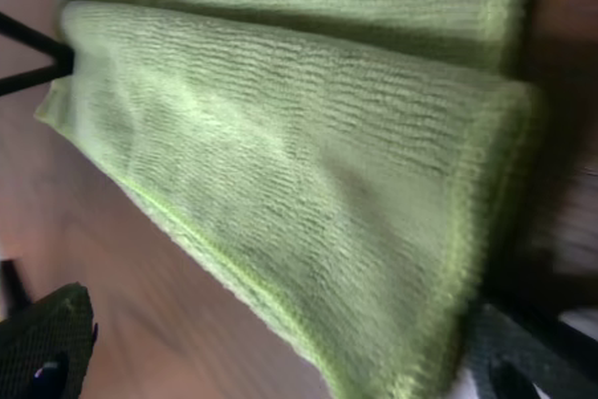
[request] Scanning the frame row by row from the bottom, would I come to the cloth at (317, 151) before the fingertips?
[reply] No.
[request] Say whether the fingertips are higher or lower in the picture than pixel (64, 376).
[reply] In the picture, the fingertips appear higher than pixel (64, 376).
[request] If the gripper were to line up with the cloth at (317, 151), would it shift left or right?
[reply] Pretty sure it's right.
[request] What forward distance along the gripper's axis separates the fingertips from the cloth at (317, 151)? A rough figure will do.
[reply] Around 3 cm forward.
